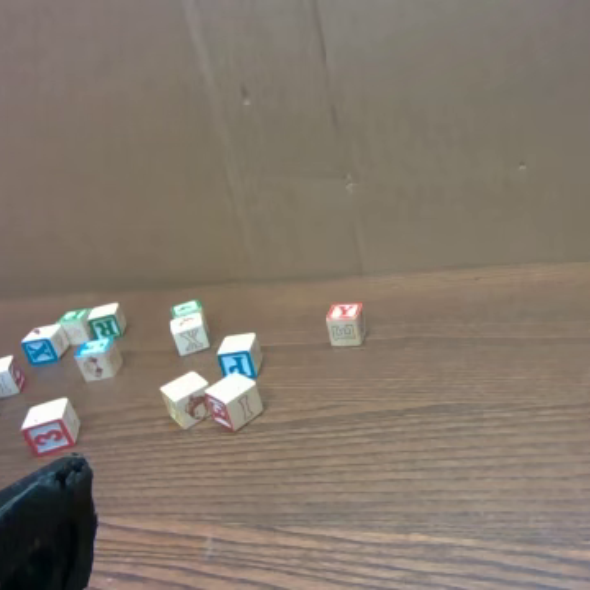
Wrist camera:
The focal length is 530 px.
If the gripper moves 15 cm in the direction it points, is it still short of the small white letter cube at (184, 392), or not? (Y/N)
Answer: Y
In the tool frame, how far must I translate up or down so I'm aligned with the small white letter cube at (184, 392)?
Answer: 17.8 cm down
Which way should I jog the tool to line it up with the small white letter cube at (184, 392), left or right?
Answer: left
